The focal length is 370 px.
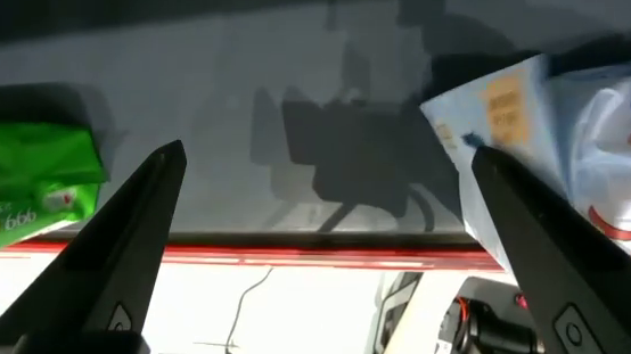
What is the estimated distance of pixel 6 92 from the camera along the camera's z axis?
0.839ft

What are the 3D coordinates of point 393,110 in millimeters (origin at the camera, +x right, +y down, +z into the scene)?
(43, -36, 207)

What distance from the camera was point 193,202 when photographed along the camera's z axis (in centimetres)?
22.9

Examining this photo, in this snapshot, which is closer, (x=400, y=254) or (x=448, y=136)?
(x=448, y=136)

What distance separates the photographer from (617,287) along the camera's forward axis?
0.253 ft

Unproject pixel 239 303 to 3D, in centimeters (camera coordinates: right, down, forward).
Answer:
(-24.2, 40.2, 118.7)

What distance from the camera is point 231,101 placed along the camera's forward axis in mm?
224

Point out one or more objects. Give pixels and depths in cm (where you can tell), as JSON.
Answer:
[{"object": "wipes pack", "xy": [612, 143]}, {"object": "shelf", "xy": [224, 98], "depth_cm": 22.4}]

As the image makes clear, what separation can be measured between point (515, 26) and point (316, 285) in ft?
3.38

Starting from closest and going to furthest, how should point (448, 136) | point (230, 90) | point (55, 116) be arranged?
point (448, 136)
point (230, 90)
point (55, 116)

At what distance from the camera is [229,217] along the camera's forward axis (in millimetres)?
224

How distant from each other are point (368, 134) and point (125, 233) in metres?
0.15

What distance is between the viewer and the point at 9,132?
0.627ft

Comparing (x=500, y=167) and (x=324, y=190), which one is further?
(x=324, y=190)

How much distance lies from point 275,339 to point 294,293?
17.7cm

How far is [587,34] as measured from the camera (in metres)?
0.19

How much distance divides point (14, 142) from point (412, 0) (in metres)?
0.23

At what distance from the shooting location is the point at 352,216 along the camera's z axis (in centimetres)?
21.2
